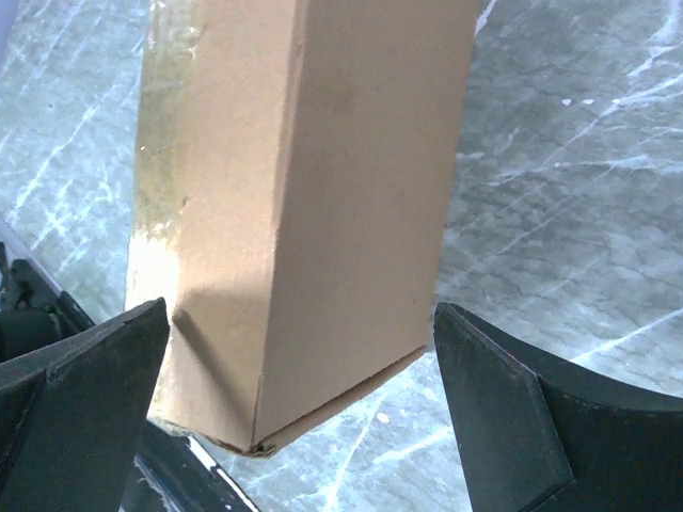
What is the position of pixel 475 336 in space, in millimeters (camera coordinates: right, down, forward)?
(32, 19, 113)

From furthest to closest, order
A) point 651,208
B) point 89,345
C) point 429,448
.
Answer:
1. point 429,448
2. point 651,208
3. point 89,345

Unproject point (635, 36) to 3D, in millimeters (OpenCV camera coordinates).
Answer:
(157, -117, 252)

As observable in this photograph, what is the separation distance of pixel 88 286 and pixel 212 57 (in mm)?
392

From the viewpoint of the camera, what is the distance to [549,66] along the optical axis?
0.888ft

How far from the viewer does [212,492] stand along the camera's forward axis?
384 millimetres

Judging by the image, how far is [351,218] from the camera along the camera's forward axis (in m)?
0.176

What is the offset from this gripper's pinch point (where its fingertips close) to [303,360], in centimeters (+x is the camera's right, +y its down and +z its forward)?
(0.0, 1.8, 1.0)

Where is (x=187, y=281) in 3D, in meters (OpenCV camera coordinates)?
(-0.050, 0.008, 0.149)

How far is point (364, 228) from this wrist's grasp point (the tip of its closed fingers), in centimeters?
5.3

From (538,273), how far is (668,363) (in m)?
0.077

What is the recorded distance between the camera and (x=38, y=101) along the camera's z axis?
491 mm

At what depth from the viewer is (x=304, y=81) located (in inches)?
5.37

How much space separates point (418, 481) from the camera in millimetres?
307

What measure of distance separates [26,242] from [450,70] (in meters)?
0.493

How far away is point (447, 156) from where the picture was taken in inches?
10.90

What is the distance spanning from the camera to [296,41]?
0.133 meters

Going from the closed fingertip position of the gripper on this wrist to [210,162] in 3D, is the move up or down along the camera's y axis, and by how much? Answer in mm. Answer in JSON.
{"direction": "up", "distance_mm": 47}

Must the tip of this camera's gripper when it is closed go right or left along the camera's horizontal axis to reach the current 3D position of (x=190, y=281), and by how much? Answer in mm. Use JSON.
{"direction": "left", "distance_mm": 36}

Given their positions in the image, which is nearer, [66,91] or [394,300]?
[394,300]

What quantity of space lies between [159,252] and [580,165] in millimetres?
230

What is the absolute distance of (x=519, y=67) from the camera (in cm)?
27.7

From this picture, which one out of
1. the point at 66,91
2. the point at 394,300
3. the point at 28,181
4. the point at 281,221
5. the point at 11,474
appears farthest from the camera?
the point at 28,181

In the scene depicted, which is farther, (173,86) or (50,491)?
(173,86)

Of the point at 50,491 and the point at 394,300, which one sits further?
the point at 394,300

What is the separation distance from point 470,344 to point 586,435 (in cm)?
4.8

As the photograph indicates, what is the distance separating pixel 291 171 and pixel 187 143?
0.038 m
